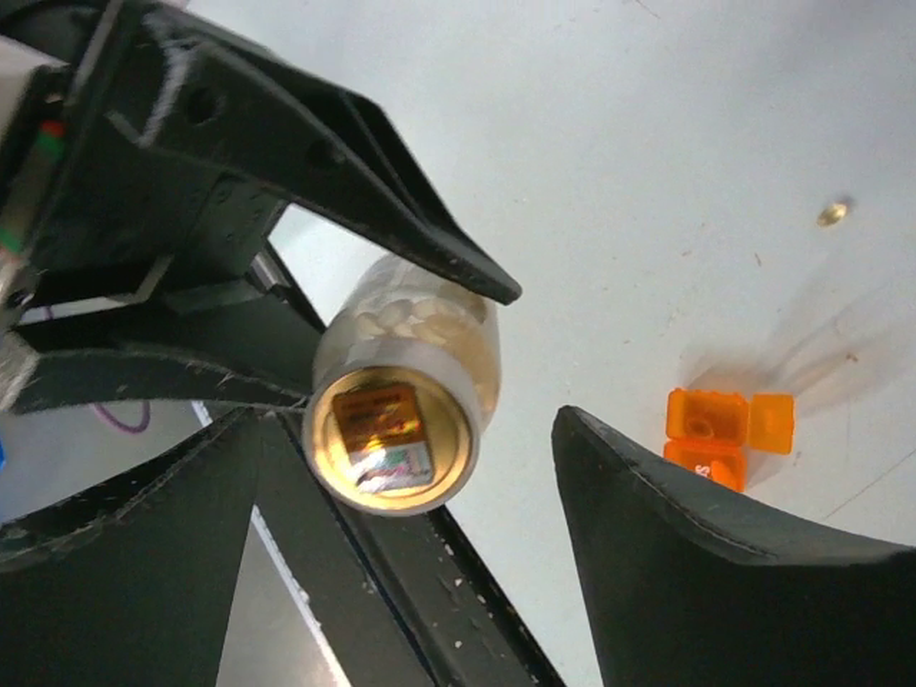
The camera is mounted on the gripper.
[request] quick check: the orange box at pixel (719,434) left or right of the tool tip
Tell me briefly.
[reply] right
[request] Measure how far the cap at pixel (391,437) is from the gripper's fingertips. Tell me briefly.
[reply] It measures 1.5 centimeters.
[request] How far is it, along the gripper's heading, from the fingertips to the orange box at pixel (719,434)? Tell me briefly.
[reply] 8.8 centimeters.
